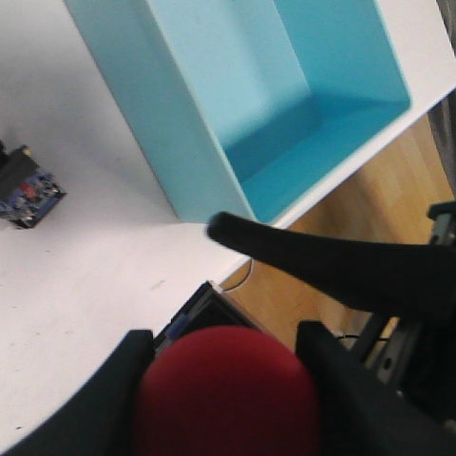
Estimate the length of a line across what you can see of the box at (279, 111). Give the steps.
Physical size ~ 25.3 cm
Edge pixels: (122, 111), (405, 111)
Size in the image = 405 - 122 = 283 px
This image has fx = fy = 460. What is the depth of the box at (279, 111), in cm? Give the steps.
Depth = focal length * physical size / size in the image = 460 * 25.3 / 283 = 41.1 cm
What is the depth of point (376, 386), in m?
0.077
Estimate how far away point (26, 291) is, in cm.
31.8
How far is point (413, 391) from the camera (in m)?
0.153
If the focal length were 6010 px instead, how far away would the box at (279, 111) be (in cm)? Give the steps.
Depth = focal length * physical size / size in the image = 6010 * 25.3 / 283 = 537.3 cm
